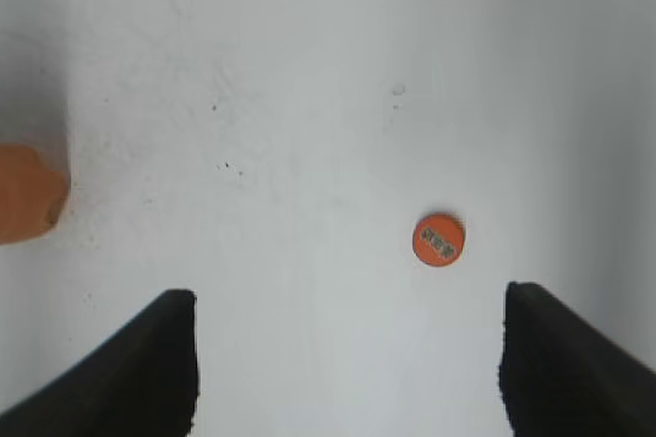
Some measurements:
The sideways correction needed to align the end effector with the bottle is 0.185 m left.
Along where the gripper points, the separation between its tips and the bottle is 0.218 m.
